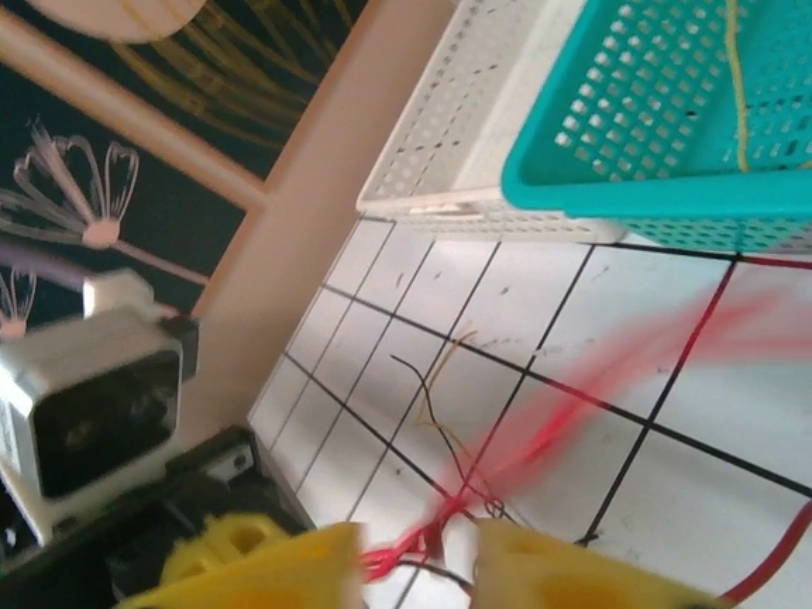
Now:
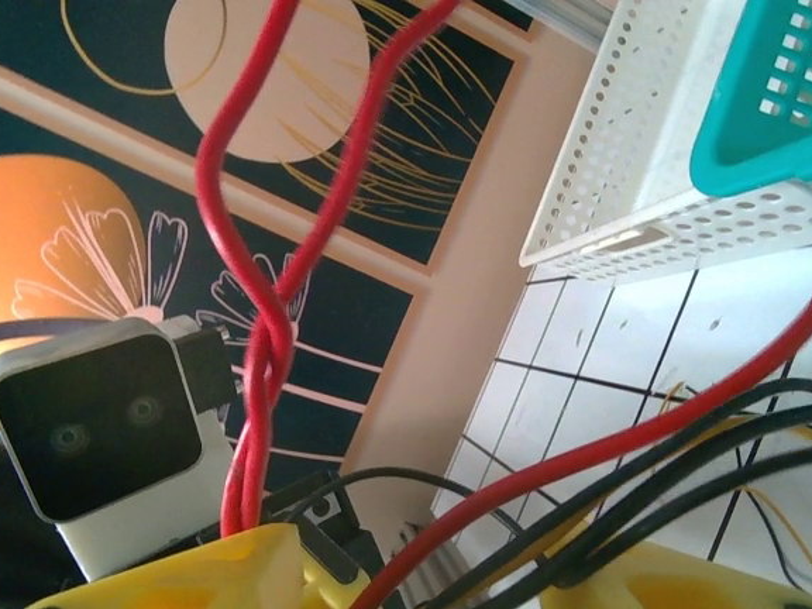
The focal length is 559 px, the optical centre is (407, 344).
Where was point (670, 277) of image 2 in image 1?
[479, 242]
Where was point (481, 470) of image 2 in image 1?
[299, 387]
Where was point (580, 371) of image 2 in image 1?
[396, 310]
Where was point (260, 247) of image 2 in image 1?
[79, 132]
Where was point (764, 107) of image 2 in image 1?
[559, 139]
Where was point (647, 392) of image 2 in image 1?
[447, 338]
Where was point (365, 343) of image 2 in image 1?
[192, 253]
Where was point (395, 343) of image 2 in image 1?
[224, 258]
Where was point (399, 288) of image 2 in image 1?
[233, 201]
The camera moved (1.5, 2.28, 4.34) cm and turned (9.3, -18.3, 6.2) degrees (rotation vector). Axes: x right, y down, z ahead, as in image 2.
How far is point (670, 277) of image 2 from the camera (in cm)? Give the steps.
In image 1: (479, 242)
Lens distortion: small
With the camera's turn undone = (479, 242) rotated by (-9.3, 18.3, -6.2) degrees = (664, 311)
Parallax in y = 311 − 277 = 34 px
Pixels from centre = 311 − 344 = -33 px
Depth = (focal length × move down − pixels from centre × move ahead) ÷ parallax = (559 × 2.28 − (-33) × 4.34) ÷ 34 = (1274.52 − (-143.22)) ÷ 34 = 1417.74 ÷ 34 = 41.7 cm
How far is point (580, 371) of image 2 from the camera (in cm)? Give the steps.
In image 1: (396, 310)
Lens distortion: small
With the camera's turn undone = (396, 310) rotated by (-9.3, 18.3, -6.2) degrees = (581, 393)
Parallax in y = 393 − 371 = 22 px
Pixels from centre = 393 − 344 = 49 px
Depth = (focal length × move down − pixels from centre × move ahead) ÷ parallax = (559 × 2.28 − 49 × 4.34) ÷ 22 = (1274.52 − 212.66) ÷ 22 = 1061.86 ÷ 22 = 48.3 cm
